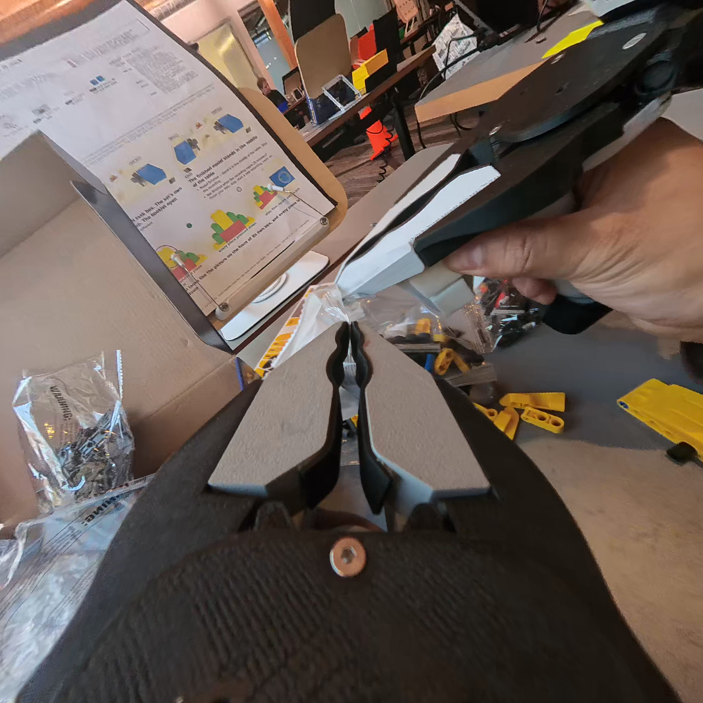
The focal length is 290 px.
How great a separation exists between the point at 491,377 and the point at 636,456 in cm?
8.4

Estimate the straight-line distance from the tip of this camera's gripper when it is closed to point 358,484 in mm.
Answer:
137

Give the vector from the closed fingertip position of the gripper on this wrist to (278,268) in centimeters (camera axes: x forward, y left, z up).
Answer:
(25.7, 10.1, 10.0)

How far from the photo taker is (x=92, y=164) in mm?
364

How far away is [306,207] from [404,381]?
419 mm

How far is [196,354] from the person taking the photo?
0.322 metres

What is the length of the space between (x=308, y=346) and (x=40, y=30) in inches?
26.43

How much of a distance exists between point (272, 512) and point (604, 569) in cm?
17.4

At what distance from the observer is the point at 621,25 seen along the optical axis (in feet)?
0.356

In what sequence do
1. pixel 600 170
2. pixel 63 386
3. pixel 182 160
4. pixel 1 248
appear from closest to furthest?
pixel 600 170 < pixel 63 386 < pixel 1 248 < pixel 182 160

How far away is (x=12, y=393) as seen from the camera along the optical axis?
1.035 feet

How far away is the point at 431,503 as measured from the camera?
6.2 centimetres

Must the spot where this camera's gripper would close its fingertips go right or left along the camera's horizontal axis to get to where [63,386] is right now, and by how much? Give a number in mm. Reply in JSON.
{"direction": "left", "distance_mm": 264}

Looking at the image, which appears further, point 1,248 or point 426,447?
point 1,248

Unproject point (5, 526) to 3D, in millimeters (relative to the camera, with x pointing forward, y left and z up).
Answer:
(318, 373, -189)

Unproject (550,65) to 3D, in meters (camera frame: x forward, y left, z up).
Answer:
(0.130, -0.088, 0.126)

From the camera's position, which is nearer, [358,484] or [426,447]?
[426,447]

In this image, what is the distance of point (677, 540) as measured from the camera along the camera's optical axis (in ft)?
0.447

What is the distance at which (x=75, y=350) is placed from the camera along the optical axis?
316mm

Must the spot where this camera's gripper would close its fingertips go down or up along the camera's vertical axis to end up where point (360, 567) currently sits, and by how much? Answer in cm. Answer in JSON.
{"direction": "down", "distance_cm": 5.1}

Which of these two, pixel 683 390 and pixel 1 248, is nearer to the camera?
pixel 683 390

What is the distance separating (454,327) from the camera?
0.711 feet

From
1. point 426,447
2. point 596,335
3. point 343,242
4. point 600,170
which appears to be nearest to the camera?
point 426,447

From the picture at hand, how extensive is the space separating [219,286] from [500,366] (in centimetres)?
35.1

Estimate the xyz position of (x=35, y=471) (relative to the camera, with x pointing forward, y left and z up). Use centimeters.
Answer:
(28.5, 30.6, -11.6)

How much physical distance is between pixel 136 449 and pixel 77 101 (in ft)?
1.478

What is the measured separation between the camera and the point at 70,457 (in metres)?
0.275
